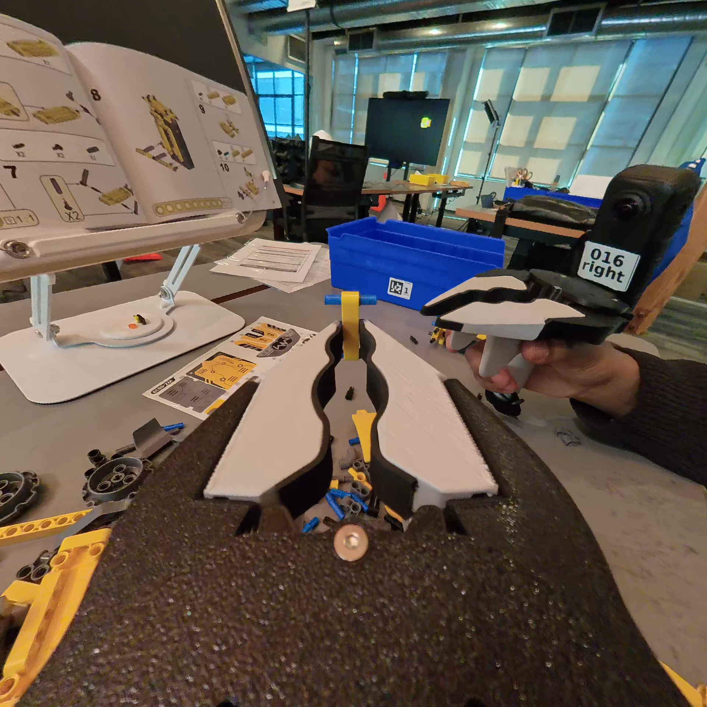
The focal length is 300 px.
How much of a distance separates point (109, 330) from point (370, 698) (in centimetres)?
42.9

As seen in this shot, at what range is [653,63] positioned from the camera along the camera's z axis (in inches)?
170.43

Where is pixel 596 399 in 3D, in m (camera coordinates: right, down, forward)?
(0.228, 0.043, 0.278)

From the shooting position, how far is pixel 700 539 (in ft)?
0.720

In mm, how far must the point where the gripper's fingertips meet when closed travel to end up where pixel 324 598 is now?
119

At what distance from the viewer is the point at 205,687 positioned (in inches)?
1.48

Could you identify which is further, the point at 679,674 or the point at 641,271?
the point at 641,271

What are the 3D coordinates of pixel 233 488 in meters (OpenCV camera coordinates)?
(-0.026, 0.029, 0.064)

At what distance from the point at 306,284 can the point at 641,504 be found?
1.699ft

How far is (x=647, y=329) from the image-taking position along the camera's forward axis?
223.1cm

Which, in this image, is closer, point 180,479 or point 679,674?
point 180,479

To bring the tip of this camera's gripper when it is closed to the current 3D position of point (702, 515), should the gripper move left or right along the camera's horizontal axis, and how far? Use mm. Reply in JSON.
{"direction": "right", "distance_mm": 278}

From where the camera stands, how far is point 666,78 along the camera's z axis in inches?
169.80

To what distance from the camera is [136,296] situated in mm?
453

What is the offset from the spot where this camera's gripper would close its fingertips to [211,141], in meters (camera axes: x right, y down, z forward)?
(-0.148, -0.206, 0.156)

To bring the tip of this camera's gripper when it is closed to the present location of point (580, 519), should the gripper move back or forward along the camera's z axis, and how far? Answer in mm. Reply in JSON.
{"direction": "back", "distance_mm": 93}

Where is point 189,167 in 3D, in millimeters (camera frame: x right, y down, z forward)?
(-158, -179, 285)

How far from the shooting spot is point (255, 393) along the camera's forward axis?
90 millimetres

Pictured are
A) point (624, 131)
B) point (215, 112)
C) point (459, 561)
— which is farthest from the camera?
point (624, 131)

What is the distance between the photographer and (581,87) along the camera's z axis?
4861mm

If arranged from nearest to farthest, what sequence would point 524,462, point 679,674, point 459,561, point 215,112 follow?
point 459,561 → point 524,462 → point 679,674 → point 215,112

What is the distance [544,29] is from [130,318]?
6828 mm

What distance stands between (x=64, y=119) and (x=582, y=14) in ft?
22.130

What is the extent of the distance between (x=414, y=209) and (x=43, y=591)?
455.6 centimetres

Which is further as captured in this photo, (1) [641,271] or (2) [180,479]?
(1) [641,271]

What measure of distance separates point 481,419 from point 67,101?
34.2 cm

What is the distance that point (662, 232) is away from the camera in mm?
194
